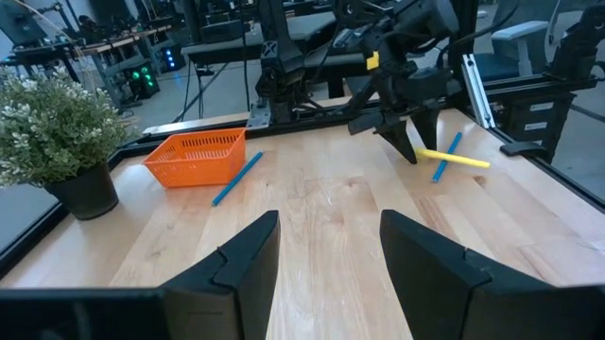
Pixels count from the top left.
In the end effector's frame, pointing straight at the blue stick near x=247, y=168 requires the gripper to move down.
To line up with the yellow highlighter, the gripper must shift right.
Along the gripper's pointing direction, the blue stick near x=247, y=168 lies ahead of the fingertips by 414 mm.
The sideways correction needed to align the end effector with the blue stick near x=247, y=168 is 113 mm to the left.
